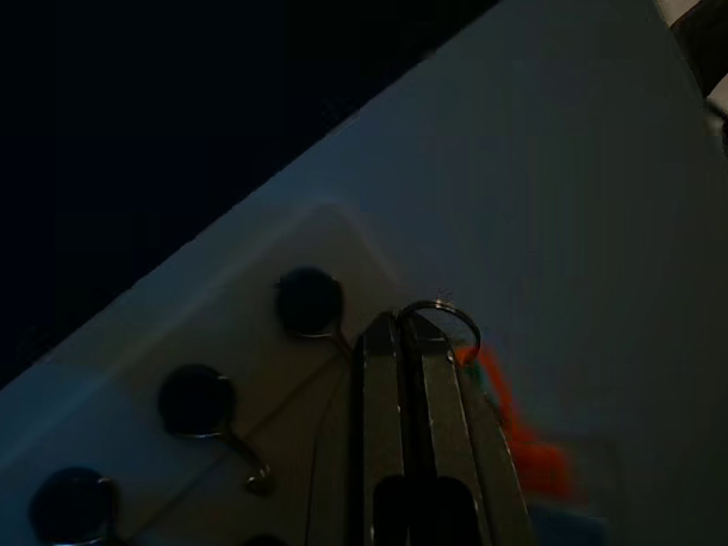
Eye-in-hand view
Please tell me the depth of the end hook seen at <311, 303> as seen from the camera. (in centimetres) 12.9 cm
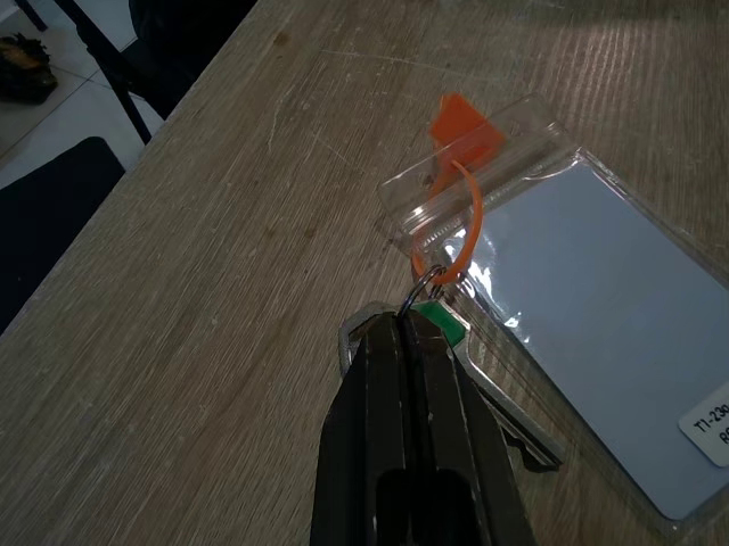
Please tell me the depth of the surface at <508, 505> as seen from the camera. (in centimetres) 6.3 cm
